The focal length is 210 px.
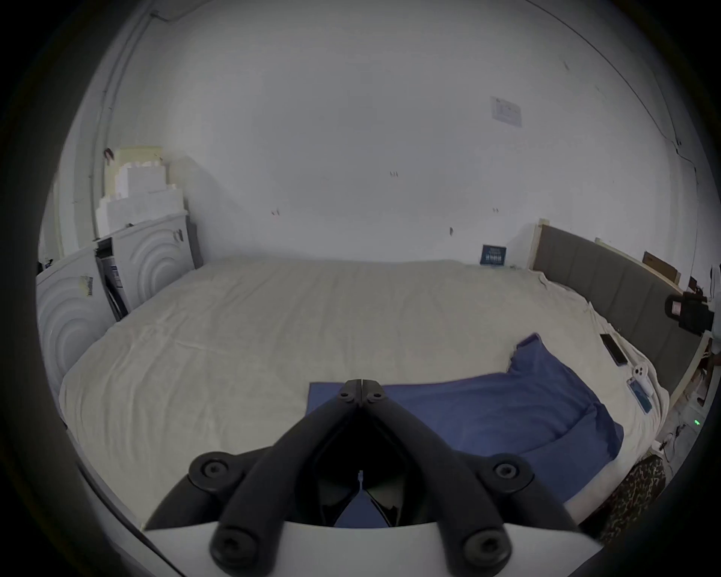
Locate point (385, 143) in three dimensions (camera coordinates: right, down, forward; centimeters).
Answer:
(12.3, -73.6, 91.2)

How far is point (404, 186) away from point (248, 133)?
36.95 inches

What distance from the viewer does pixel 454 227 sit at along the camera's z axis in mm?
1080

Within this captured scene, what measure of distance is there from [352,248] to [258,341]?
78.6 centimetres

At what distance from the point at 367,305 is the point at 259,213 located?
88.0 centimetres

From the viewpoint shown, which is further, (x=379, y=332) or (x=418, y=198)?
(x=418, y=198)

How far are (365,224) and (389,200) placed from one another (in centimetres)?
17.6

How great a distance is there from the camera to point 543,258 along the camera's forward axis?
0.921 m

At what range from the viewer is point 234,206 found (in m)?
1.067

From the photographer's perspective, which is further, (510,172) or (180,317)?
(510,172)

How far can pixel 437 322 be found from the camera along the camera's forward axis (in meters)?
0.585

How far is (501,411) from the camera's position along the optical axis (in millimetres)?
309

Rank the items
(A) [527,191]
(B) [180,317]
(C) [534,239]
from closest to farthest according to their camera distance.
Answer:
(B) [180,317]
(A) [527,191]
(C) [534,239]

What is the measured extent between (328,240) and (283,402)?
931 mm

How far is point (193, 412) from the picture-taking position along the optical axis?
280mm

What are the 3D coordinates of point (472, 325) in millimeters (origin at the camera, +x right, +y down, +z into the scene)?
(329, 107, 566)

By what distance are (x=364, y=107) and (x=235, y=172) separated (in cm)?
80.2

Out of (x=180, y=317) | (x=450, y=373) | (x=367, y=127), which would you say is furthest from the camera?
(x=367, y=127)

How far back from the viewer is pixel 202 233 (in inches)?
44.77

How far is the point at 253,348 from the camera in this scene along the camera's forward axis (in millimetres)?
464

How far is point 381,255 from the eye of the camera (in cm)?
116.7

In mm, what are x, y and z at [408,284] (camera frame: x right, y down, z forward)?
(187, -16, 821)

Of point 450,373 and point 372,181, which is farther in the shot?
point 372,181
